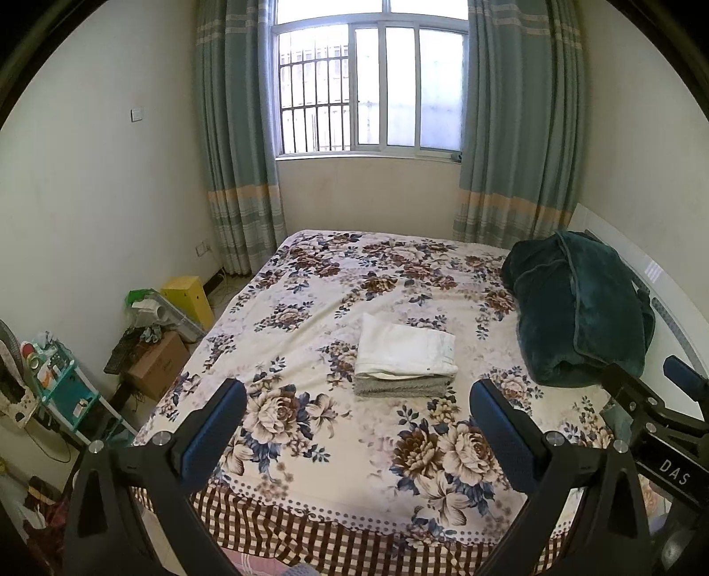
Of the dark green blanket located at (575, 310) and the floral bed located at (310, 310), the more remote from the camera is the floral bed.
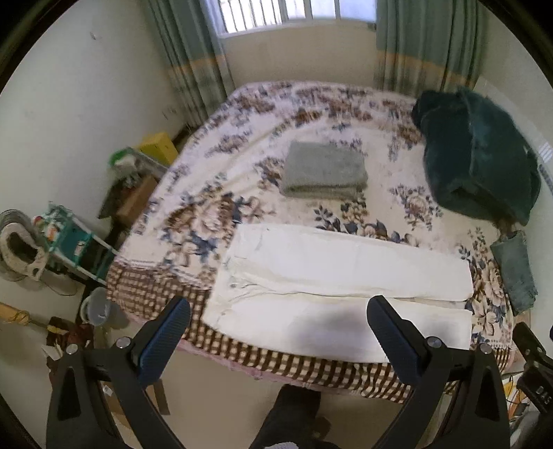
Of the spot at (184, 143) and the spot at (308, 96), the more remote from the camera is the spot at (184, 143).
